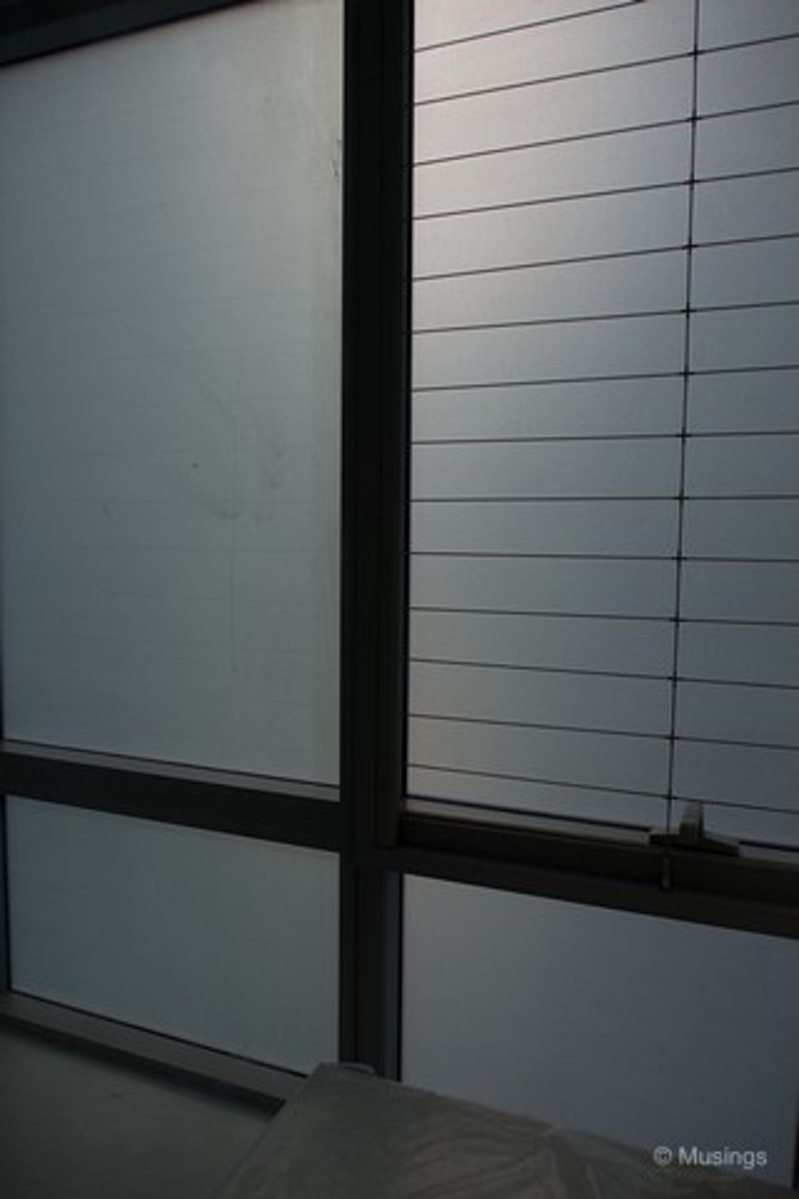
Q1. How long does the window latch measure from end to end?
A: 12 centimeters
B: 23 centimeters
C: 6 centimeters
A1. A

